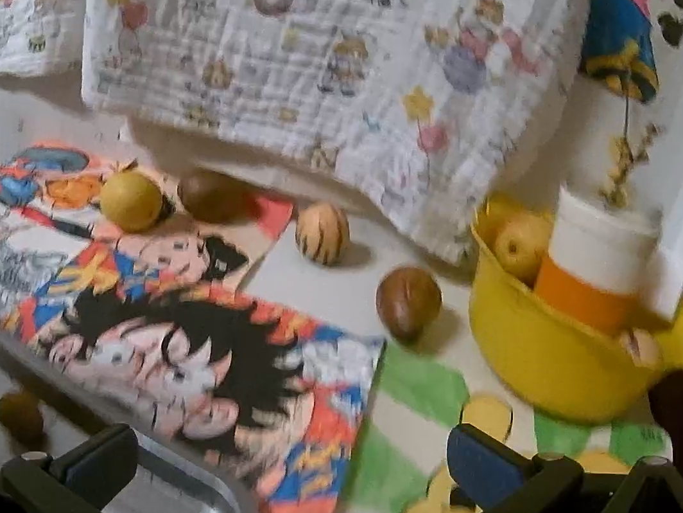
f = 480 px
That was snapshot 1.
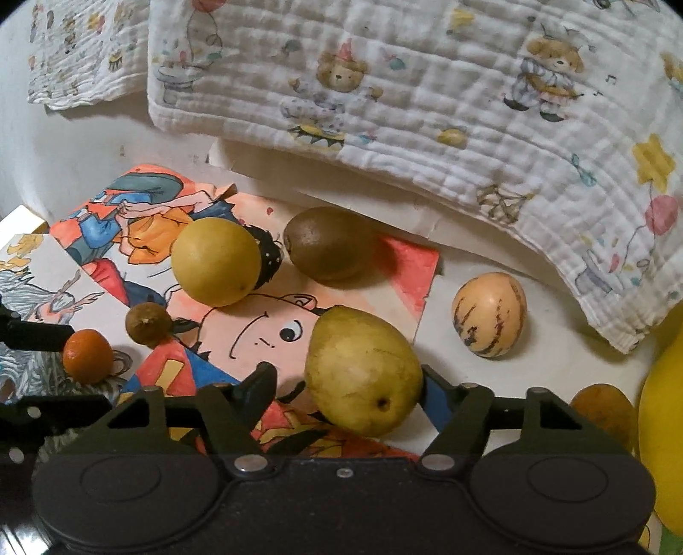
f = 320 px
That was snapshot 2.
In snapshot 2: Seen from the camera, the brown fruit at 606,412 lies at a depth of twelve centimetres.
